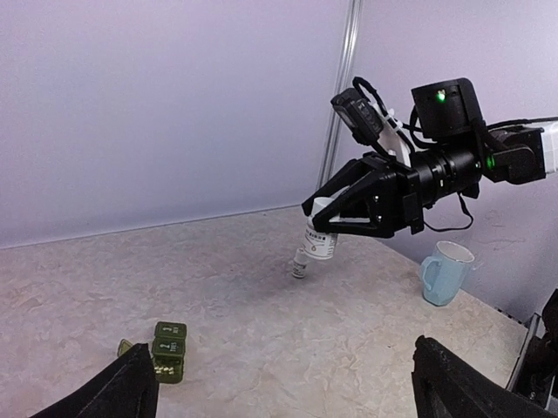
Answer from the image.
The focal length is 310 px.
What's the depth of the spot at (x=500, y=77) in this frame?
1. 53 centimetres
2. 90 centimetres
1.
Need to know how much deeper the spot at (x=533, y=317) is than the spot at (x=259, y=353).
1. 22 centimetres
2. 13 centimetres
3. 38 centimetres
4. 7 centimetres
2.
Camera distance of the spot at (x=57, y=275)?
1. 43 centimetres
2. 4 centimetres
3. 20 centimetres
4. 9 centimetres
1.
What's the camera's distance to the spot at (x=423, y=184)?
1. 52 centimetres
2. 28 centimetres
2.
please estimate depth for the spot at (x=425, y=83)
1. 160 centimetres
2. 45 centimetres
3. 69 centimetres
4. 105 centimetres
3.
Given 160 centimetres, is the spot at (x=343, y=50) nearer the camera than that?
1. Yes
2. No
1.
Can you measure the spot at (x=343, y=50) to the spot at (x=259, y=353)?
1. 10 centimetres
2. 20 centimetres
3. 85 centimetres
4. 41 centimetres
3.
